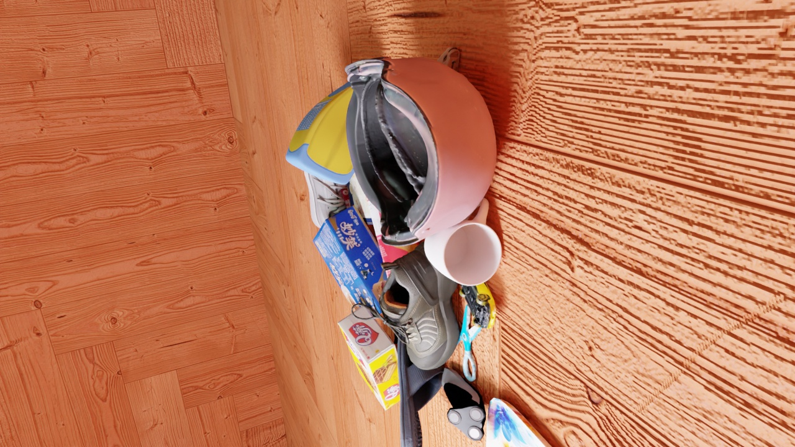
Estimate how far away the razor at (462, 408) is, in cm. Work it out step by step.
Opposite edges: (445, 367), (480, 440)
Actual size parallel to the image plane: about 12.4 cm
Size in the image = sqrt((480 - 445)^2 + (440 - 367)^2) = 81 px
Focal length: about 570 px
Distance from the camera = focal length * actual size / size in the image = 570 * 12.4 / 81 = 87.3 cm
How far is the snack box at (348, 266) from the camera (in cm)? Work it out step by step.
Opposite edges: (325, 220), (380, 313)
Actual size parallel to the image plane: about 21.3 cm
Size in the image = sqrt((380 - 325)^2 + (313 - 220)^2) = 108 px
Distance from the camera = focal length * actual size / size in the image = 570 * 21.3 / 108 = 112.4 cm
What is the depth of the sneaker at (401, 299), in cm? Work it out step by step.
Opposite edges: (382, 266), (459, 331)
Actual size parallel to the image plane: about 15.1 cm
Size in the image = sqrt((459 - 382)^2 + (331 - 266)^2) = 101 px
Distance from the camera = focal length * actual size / size in the image = 570 * 15.1 / 101 = 85.2 cm
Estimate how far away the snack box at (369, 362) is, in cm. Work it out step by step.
Opposite edges: (349, 314), (399, 403)
Actual size parallel to the image plane: about 19.8 cm
Size in the image = sqrt((399 - 349)^2 + (403 - 314)^2) = 102 px
Distance from the camera = focal length * actual size / size in the image = 570 * 19.8 / 102 = 110.6 cm
